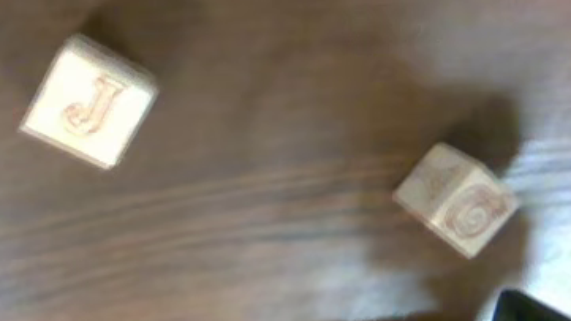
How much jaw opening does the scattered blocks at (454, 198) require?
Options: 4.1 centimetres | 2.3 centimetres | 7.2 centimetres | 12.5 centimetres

4.1 centimetres

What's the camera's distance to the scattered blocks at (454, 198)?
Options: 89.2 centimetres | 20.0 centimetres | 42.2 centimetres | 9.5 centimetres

20.0 centimetres

